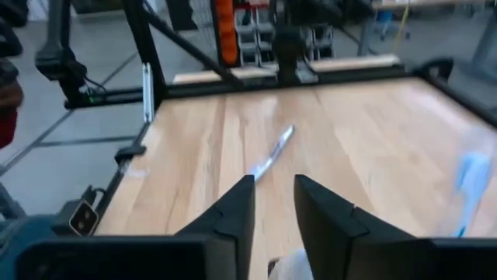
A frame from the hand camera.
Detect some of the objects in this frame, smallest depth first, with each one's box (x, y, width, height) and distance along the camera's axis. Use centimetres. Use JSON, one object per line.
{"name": "silver pen", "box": [249, 125, 46, 57], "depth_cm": 45.0}
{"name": "white plastic object", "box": [119, 161, 30, 17], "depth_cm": 48.3}
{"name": "orange plastic strip", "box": [213, 0, 25, 65], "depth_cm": 259.0}

